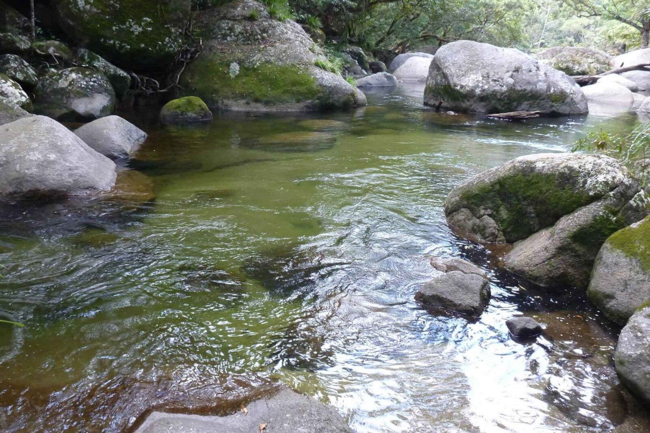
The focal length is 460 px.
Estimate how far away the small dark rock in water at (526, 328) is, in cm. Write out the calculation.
Opposite edges: (507, 326), (541, 327)
Physical size ≈ 23.8 cm
Size in the image = √((541 - 507)² + (327 - 326)²) = 34 px
Distance = focal length · physical size / size in the image = 460 · 23.8 / 34 = 322.0 cm
